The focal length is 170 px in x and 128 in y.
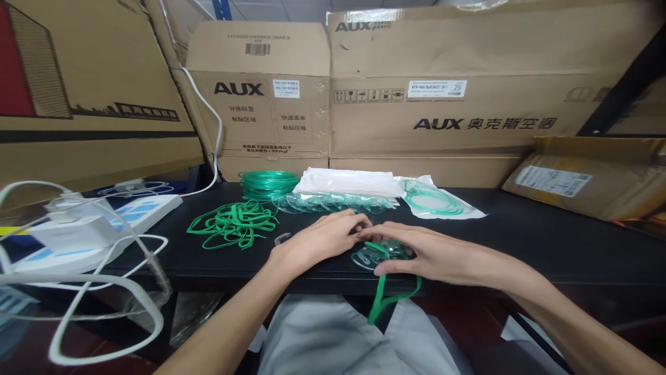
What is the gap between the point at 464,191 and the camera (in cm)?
62.6

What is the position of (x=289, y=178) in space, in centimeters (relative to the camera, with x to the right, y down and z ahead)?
(-13.6, -3.7, 48.1)

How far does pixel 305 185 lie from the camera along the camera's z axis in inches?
16.53

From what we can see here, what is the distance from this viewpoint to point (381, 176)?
1.658ft

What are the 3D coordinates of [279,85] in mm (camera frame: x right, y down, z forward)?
(-144, -343, 421)

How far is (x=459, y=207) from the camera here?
0.412m

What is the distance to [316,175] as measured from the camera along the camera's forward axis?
47.9 centimetres

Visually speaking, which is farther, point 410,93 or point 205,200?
point 205,200

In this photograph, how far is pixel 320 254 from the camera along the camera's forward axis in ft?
0.636

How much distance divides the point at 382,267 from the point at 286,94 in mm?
541

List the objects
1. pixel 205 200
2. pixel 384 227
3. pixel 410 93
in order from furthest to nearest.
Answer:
pixel 205 200 → pixel 410 93 → pixel 384 227

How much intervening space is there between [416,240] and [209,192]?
0.590 meters

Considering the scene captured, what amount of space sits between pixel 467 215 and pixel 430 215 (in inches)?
3.89

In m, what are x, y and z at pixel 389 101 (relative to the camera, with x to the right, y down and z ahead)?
(0.140, -0.305, 0.439)

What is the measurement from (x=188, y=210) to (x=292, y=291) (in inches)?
13.73

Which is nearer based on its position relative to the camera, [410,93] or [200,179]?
[410,93]

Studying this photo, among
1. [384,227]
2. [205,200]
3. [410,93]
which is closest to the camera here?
[384,227]

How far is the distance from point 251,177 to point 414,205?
43.7cm

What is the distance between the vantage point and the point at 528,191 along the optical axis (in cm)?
49.9

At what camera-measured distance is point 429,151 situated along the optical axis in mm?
505

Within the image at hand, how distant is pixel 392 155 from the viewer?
515 millimetres

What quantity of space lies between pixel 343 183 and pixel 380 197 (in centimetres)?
12.3

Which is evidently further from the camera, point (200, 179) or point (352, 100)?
point (200, 179)
